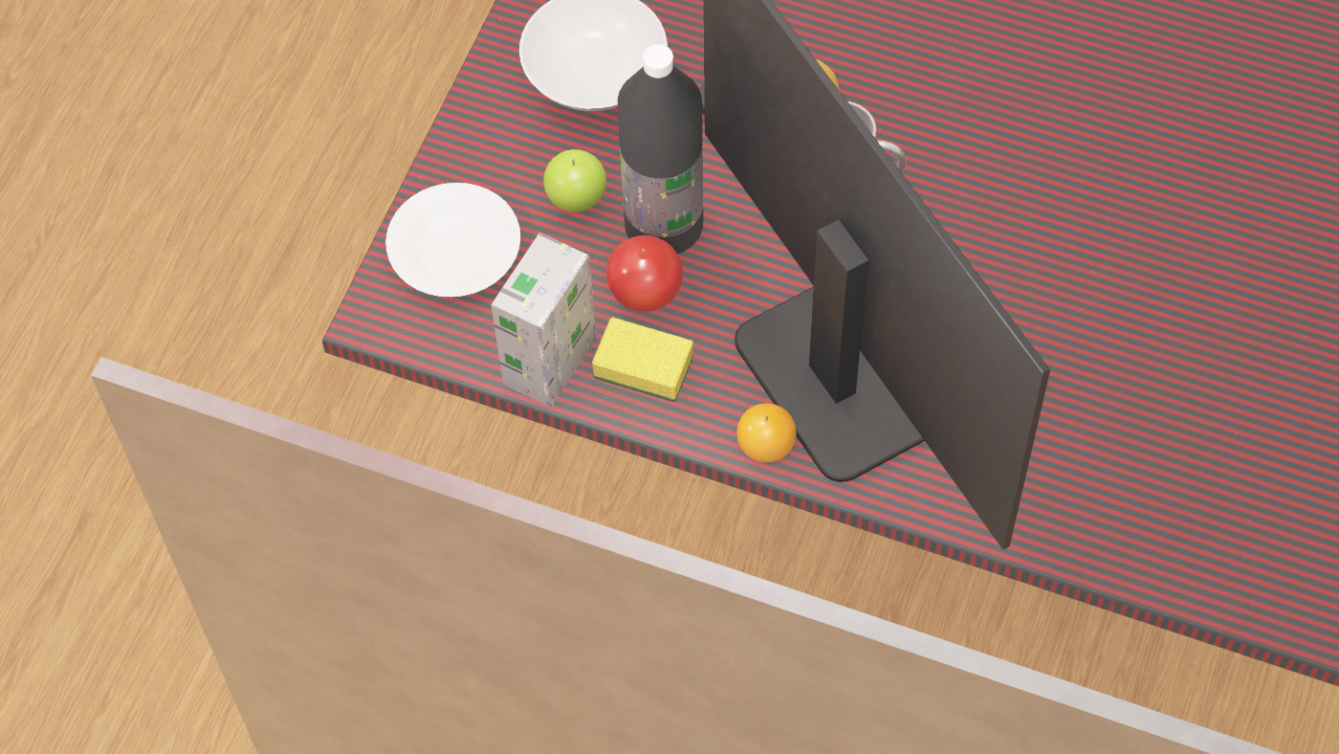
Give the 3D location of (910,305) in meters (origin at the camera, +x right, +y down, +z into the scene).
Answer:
(0.231, -0.068, 2.451)

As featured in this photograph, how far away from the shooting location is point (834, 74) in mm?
2947

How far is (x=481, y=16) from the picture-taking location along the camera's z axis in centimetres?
409.9

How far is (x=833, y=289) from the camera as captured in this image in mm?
2552

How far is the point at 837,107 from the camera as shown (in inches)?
93.70

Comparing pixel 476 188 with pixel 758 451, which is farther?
pixel 476 188

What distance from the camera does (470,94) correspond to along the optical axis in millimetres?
2942

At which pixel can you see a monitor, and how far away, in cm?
[873, 277], 251.1 cm

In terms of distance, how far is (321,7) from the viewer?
4.113 m

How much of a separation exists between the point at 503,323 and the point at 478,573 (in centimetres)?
39.3

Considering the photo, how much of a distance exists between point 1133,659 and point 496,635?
4.528 feet

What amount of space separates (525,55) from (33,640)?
48.40 inches

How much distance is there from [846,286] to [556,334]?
1.059 feet

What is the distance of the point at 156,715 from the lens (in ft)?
11.566

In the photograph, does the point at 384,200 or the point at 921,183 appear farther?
the point at 384,200

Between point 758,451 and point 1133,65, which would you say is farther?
point 1133,65

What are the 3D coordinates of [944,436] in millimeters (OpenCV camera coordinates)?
(273, 59, 2541)

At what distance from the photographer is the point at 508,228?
9.301 ft

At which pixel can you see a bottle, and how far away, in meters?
(662,151), 2.651 meters
